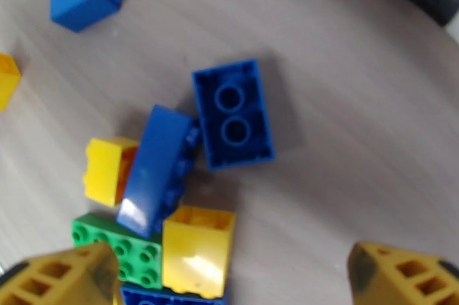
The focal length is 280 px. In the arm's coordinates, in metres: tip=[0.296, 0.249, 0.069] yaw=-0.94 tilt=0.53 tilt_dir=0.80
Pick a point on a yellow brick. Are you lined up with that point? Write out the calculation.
Yellow brick: at (195, 250)
Where the gripper would land: (250, 217)
Error right in the picture ≈ -0.024 m
Error up in the picture ≈ -0.009 m
Picture right, in the arm's axes = (cos(yaw), sin(yaw)) = (cos(-0.94), sin(-0.94)) = (0.590, -0.808)
Picture up, in the arm's axes = (-sin(yaw), cos(yaw)) = (0.808, 0.590)
Move = error right × picture right + error up × picture up = -0.024 × (0.590, -0.808) + (-0.009) × (0.808, 0.590) = (-0.021, 0.014) m
New position = tip + move = (0.296, 0.249) + (-0.021, 0.014) = (0.275, 0.263) m
Distance to move = √((-0.021)² + 0.014²) = 0.025 m
Lined up (within 0.02 m)? 0.025 ≥ 0.02, so no
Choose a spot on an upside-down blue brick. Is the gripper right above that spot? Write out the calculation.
Upside-down blue brick: at (233, 114)
Where the gripper would land: (250, 217)
Error right in the picture ≈ -0.007 m
Error up in the picture ≈ 0.057 m
Picture right, in the arm's axes = (cos(yaw), sin(yaw)) = (cos(-0.94), sin(-0.94)) = (0.590, -0.808)
Picture up, in the arm's axes = (-sin(yaw), cos(yaw)) = (0.808, 0.590)
Move = error right × picture right + error up × picture up = -0.007 × (0.590, -0.808) + 0.057 × (0.808, 0.590) = (0.042, 0.039) m
New position = tip + move = (0.296, 0.249) + (0.042, 0.039) = (0.338, 0.288) m
Distance to move = √(0.042² + 0.039²) = 0.057 m
Lined up (within 0.02 m)? 0.057 ≥ 0.02, so no
